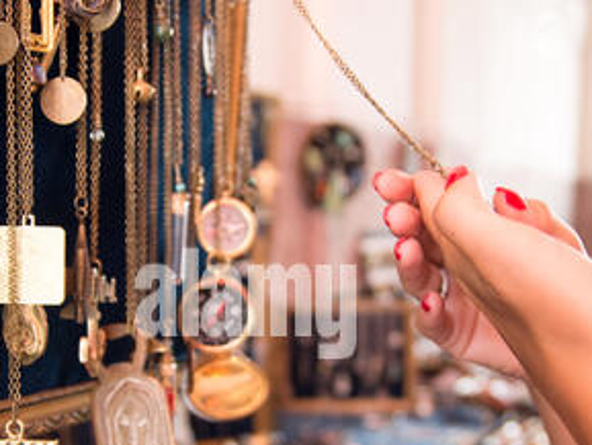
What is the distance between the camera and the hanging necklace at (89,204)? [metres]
0.534 metres
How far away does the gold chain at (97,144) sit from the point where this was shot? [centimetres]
52.8 centimetres
